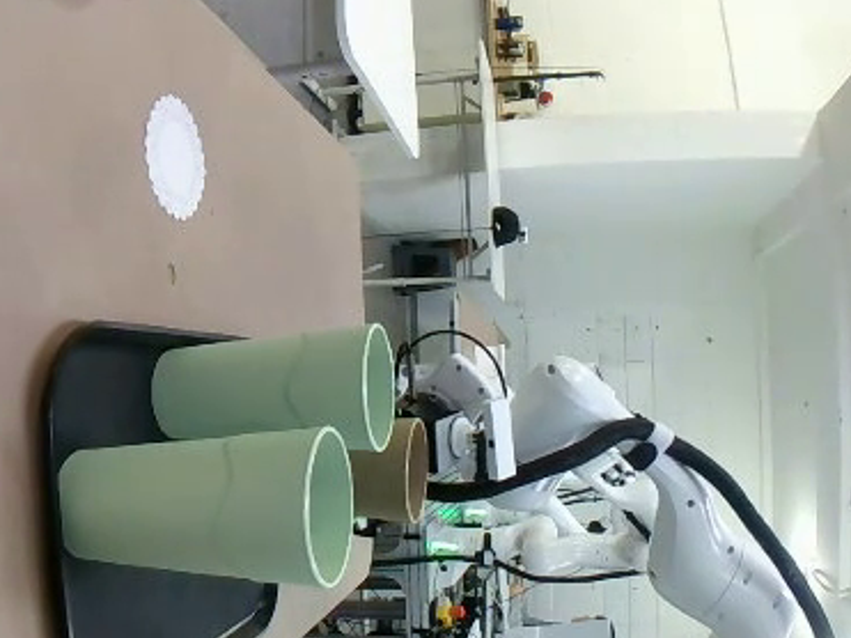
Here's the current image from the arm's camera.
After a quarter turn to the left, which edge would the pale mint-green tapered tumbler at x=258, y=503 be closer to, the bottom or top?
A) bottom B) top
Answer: A)
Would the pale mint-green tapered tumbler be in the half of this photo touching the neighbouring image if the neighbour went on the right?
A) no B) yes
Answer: A)
